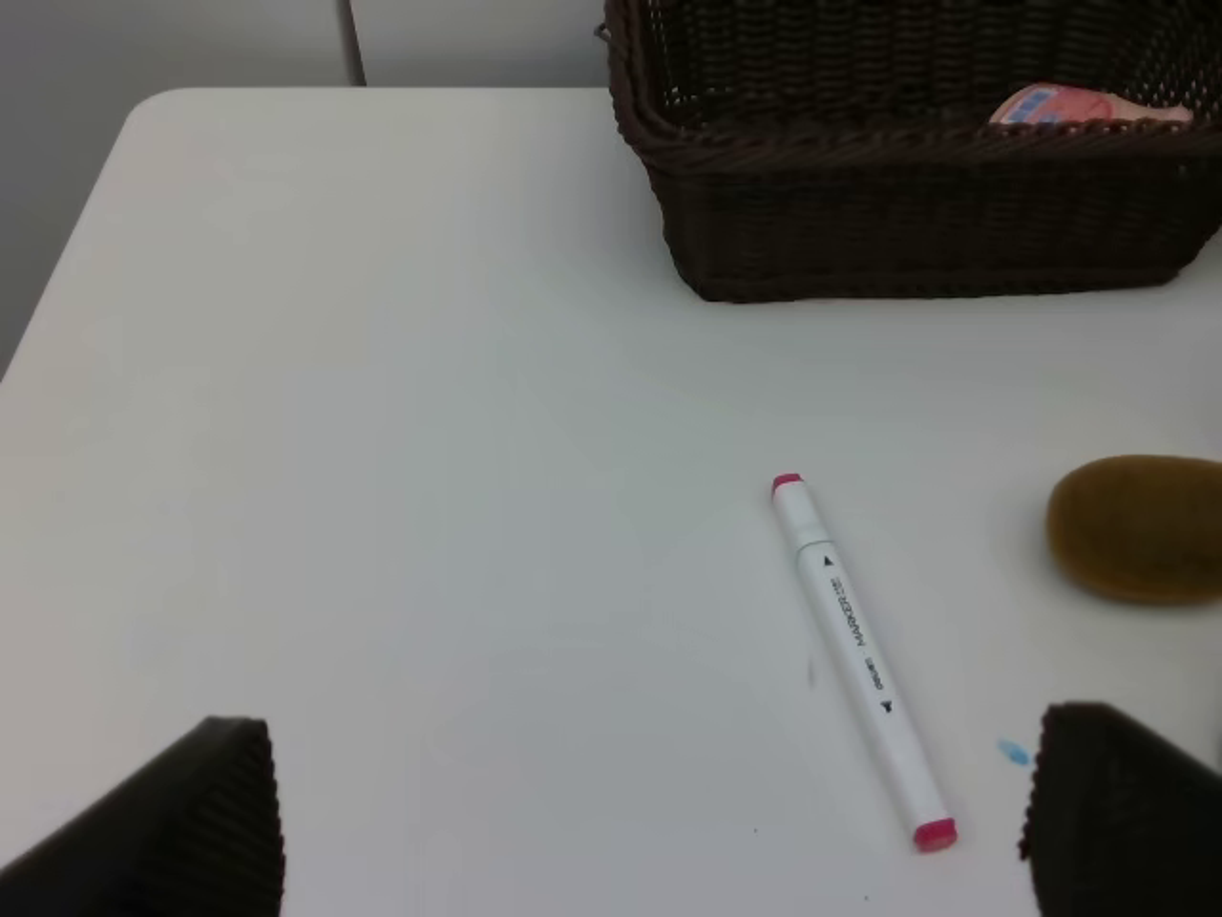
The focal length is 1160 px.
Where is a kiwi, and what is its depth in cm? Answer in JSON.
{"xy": [1137, 528], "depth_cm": 42.9}
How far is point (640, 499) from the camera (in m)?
0.472
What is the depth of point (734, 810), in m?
0.381
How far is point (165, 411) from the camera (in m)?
0.507
